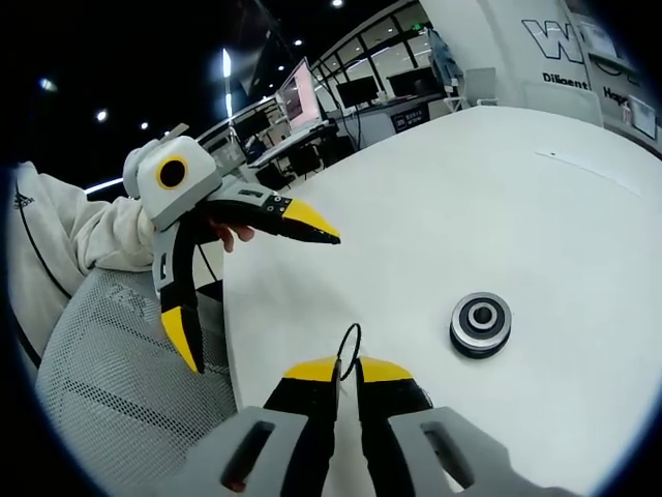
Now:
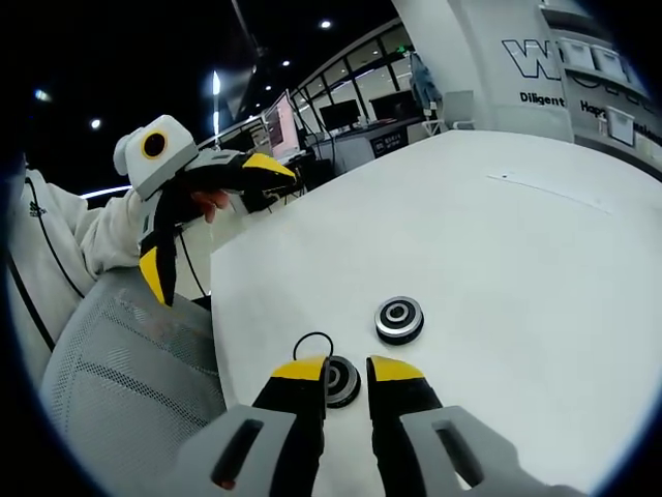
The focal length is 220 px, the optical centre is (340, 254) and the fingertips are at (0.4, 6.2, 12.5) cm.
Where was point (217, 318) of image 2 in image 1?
[228, 311]
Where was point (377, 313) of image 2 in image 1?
[454, 311]
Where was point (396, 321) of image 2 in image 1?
[481, 328]
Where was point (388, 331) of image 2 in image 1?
[471, 343]
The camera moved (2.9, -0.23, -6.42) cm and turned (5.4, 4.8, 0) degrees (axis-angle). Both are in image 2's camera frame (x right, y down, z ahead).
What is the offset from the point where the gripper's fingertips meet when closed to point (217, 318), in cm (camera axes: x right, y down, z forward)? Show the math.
In image 1: (228, 311)
Lens distortion: too large to triangulate
Depth by eye ~ 29.9 cm
Right of the camera ~ -19.4 cm
Down from the camera ~ 10.0 cm
From the fingertips = (right, down, depth) - fingertips = (-19.4, 10.0, 29.9) - (0.4, 6.2, 12.5) = (-19.8, 3.8, 17.4) cm
If I closed now, would that point be between the fingertips? no
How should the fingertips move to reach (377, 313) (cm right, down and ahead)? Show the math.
In image 1: (454, 311)
Lens distortion: too large to triangulate
Depth by eye ~ 19.1 cm
Right of the camera = (x - centre x) * depth / focal length = (377 - 340) * 19.1 / 220 = 3.2 cm
Down from the camera = (y - centre y) * depth / focal length = (313 - 254) * 19.1 / 220 = 5.1 cm
From the fingertips = (right, down, depth) - fingertips = (3.2, 5.1, 19.1) - (0.4, 6.2, 12.5) = (2.8, -1.1, 6.6) cm
If I closed now, would that point be between the fingertips? no
